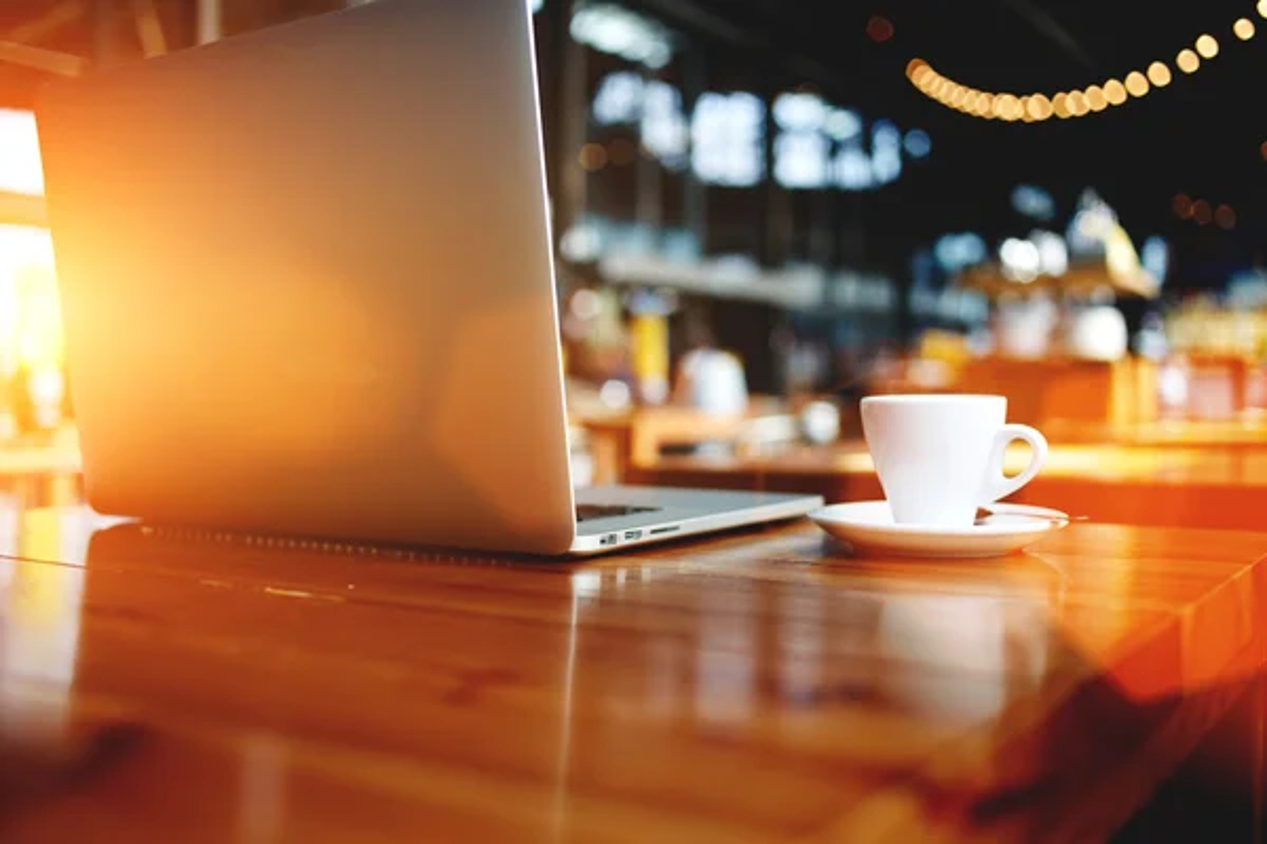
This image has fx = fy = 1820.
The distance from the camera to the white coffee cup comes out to 886 mm.
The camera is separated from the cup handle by 900 mm.
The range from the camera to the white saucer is 847 mm.
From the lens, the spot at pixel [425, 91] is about 801 mm away.
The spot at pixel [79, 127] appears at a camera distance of 934 mm.
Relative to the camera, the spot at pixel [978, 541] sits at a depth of 845 mm.
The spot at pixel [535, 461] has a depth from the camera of 799 mm.
